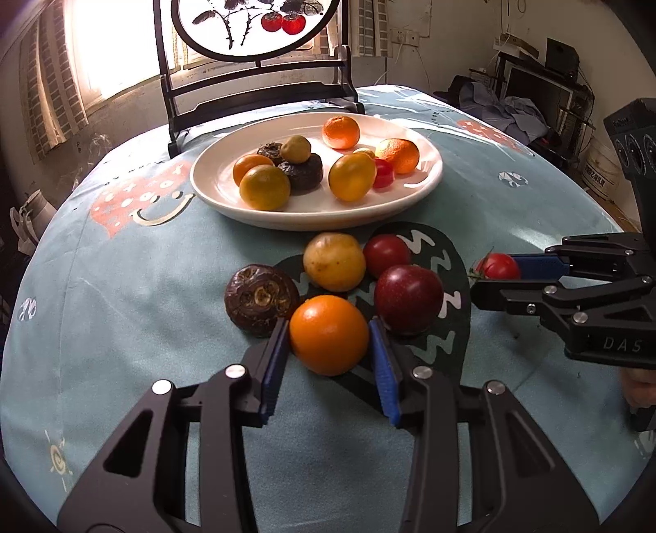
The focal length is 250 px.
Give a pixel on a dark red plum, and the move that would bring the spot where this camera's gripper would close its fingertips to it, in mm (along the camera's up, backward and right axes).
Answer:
(408, 297), offset (16, 12, 40)

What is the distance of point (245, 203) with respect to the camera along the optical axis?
0.616 feet

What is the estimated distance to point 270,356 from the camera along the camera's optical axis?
0.287 feet

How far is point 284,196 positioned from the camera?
18.9 centimetres

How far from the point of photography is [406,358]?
8.6 cm

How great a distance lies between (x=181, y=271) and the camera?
165mm

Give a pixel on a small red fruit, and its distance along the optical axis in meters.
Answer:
(386, 254), 0.148 meters

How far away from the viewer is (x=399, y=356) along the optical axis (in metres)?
0.087

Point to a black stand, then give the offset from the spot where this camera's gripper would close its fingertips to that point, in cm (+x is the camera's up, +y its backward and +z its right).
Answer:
(256, 98), offset (33.4, -25.3, -13.3)

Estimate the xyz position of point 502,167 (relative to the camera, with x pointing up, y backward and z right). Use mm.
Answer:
(126, -267, 237)

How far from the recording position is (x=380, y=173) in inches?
8.03

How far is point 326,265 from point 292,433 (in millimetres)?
90

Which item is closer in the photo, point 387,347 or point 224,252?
point 387,347

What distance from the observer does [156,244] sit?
0.185 m

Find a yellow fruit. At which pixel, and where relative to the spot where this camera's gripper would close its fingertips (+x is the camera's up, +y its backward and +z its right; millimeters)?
(334, 260), offset (35, -7, 4)

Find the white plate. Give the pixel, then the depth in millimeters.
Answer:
[217,176], 237 millimeters

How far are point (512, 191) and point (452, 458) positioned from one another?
0.298 metres

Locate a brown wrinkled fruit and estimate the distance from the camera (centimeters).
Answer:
(260,297), 13.2 centimeters

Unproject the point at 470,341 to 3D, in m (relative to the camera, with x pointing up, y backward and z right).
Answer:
(-0.050, -0.130, 0.087)

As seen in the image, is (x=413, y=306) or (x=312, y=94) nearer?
(x=413, y=306)

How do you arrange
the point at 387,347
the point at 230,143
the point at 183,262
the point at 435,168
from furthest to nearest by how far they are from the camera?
1. the point at 230,143
2. the point at 435,168
3. the point at 183,262
4. the point at 387,347

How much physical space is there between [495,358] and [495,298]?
0.138ft

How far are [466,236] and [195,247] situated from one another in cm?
22.3
